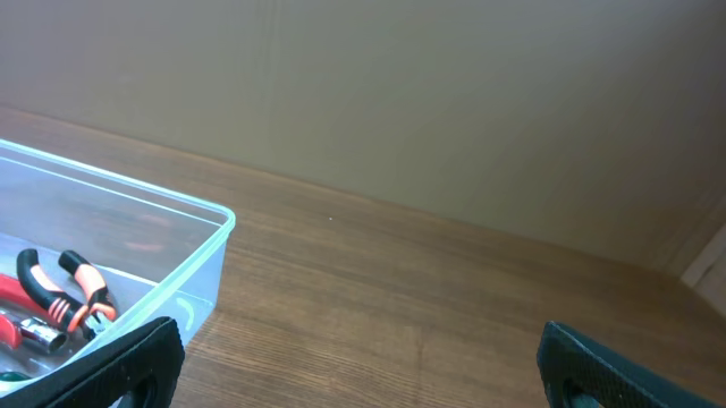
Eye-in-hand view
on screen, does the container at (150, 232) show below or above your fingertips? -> above
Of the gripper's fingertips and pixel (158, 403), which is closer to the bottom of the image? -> pixel (158, 403)
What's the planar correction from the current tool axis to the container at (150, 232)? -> 0.19 meters to the left, 0.09 meters down
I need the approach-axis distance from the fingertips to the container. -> approx. 0.22 meters
